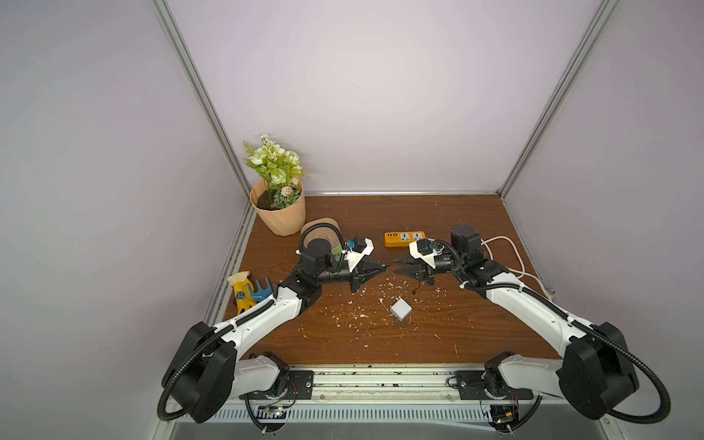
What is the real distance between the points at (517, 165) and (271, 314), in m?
1.095
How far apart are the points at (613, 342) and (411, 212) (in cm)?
80.1
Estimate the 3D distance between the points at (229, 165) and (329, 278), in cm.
74.0
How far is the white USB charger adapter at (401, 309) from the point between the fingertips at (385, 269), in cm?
22.2
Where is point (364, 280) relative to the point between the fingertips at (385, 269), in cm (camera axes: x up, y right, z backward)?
-2.5, -5.8, 1.6
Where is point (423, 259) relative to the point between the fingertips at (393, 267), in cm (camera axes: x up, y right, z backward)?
3.3, 6.4, 7.9
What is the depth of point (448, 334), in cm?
84.0
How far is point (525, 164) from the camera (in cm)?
109.4
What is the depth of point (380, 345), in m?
0.821
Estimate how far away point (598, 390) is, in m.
0.401
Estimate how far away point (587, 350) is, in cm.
40.6
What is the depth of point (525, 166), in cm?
110.1
